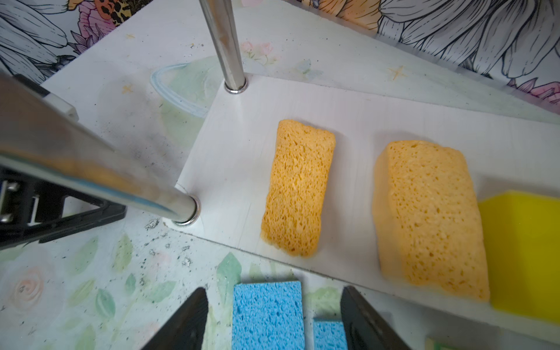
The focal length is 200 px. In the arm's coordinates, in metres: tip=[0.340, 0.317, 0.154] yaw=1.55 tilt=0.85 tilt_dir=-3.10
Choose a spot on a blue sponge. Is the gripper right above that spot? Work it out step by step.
Blue sponge: pixel (267, 304)
Where the gripper would land: (281, 281)
Gap right in the image ≈ -0.016 m
Gap up in the image ≈ -0.021 m
Image right, in the arm's axes = (cos(yaw), sin(yaw)) = (cos(1.55), sin(1.55)) = (0.021, 1.000)
Image up, in the arm's axes = (-sin(yaw), cos(yaw)) = (-1.000, 0.021)
Move = gap right × image right + gap up × image up = -0.016 × (0.021, 1.000) + (-0.021) × (-1.000, 0.021) = (0.021, -0.016) m
New position = tip + move = (0.340, 0.317) + (0.021, -0.016) = (0.361, 0.301) m
Distance to move = √(0.021² + (-0.016)²) = 0.026 m
Lined up (within 0.02 m)? 0.026 ≥ 0.02, so no
